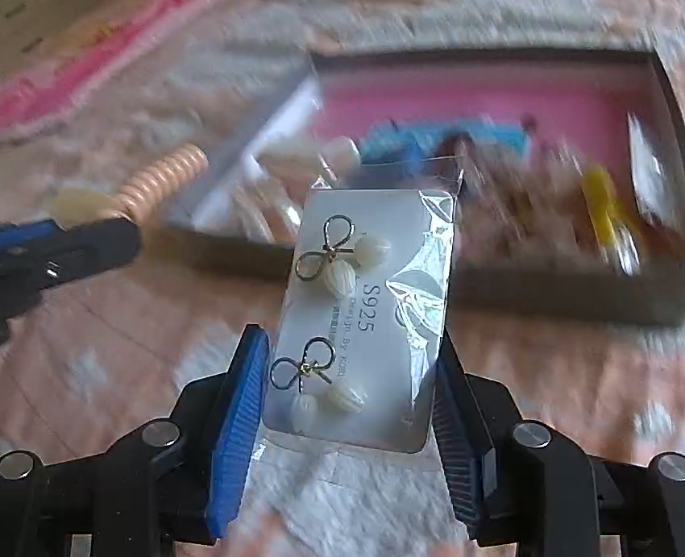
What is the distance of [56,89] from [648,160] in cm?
86.3

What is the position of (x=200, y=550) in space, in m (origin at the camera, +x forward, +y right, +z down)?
(0.200, -0.065, 0.129)

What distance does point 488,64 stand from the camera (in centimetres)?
35.7

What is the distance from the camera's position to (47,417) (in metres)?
0.273

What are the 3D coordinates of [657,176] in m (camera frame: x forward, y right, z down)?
(0.211, 0.160, -0.047)

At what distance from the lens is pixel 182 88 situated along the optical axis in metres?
0.539

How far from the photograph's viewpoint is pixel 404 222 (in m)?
0.123

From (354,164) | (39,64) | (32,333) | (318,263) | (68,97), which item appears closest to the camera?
(318,263)

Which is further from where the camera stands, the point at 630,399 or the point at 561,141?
the point at 561,141

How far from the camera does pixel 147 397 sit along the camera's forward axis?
262mm

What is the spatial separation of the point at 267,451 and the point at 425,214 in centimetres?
15.5

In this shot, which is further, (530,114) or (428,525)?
(530,114)

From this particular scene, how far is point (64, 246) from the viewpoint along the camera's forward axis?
14.8 centimetres

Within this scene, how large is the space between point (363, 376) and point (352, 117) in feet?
1.043

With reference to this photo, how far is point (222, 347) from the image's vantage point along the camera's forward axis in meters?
0.270

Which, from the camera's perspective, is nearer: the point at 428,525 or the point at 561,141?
the point at 428,525

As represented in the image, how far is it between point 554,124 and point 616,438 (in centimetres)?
22.5

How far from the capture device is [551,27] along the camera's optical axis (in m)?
0.413

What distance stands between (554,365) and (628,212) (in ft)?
0.264

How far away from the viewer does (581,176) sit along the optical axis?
0.231 meters

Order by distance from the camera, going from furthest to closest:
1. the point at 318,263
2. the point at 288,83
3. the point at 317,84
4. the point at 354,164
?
the point at 317,84 → the point at 288,83 → the point at 354,164 → the point at 318,263

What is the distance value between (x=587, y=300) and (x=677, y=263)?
0.048 m

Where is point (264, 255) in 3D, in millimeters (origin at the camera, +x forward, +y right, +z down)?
(270, -43, -12)
